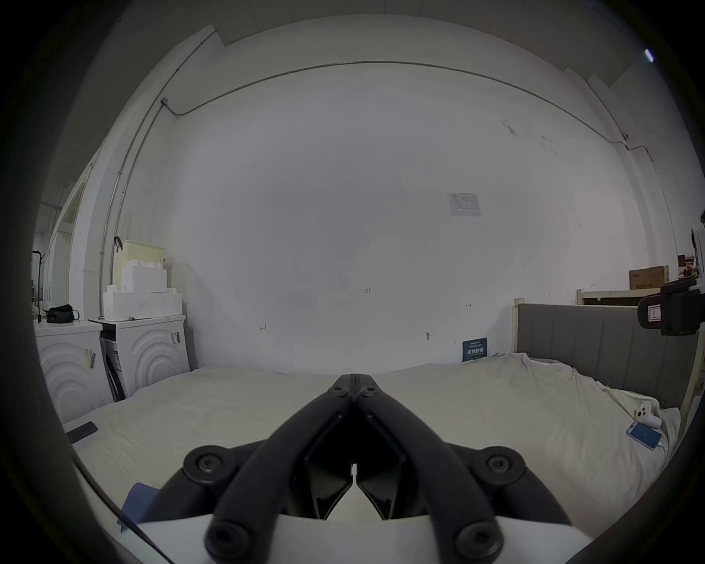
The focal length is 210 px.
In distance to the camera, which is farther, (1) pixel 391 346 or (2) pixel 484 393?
(1) pixel 391 346

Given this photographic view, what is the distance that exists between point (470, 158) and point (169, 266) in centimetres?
245.2

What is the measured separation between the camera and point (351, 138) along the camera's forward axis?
1251 millimetres

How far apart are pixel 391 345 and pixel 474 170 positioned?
1.315 metres

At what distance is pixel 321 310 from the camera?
1.196 meters

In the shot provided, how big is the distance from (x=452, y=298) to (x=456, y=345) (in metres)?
0.288

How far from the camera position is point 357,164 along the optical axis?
4.055ft

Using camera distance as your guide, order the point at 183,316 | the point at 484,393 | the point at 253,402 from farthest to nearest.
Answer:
1. the point at 183,316
2. the point at 253,402
3. the point at 484,393

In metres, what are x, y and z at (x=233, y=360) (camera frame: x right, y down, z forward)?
(-0.800, 0.527, 1.210)

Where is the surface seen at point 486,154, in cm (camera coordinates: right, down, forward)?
(101.2, -97.0, 119.4)

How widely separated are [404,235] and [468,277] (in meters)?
0.471

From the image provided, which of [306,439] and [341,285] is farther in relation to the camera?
[341,285]

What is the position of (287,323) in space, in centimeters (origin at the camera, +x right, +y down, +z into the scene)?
(-38.5, 24.7, 120.3)

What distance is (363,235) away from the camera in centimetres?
120.7

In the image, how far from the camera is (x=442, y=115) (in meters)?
1.232

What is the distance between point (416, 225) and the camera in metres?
1.194

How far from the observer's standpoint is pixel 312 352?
118.2cm

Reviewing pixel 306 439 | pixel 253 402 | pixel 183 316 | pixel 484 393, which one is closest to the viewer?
pixel 306 439

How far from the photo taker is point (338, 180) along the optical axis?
1236 mm

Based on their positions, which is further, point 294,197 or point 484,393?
point 294,197

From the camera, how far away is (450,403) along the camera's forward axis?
25.32 inches

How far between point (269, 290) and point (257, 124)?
4.551 feet

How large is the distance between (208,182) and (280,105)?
888 mm
